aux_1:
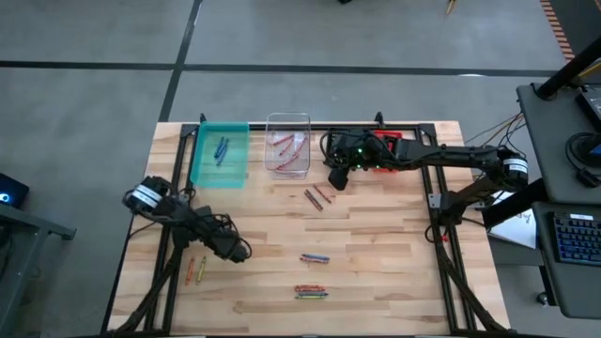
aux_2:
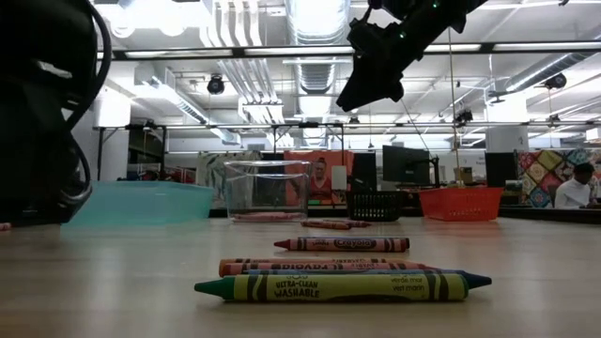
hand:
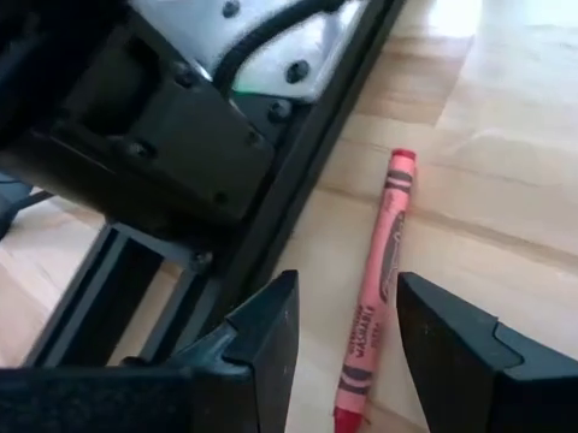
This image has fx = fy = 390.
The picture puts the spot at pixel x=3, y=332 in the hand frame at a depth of 20.7 cm.
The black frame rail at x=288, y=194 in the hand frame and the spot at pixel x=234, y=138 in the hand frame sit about 3.1 cm from each other.
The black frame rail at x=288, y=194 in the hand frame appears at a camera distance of 13.3 cm.
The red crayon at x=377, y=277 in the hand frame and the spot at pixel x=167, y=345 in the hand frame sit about 7.1 cm from each other.
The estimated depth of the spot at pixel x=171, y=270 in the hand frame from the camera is 16.7 cm.
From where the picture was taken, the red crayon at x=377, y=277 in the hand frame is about 11.9 cm away.
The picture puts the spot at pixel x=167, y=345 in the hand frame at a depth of 12.8 cm.
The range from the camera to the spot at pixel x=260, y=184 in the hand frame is 12.4 cm.
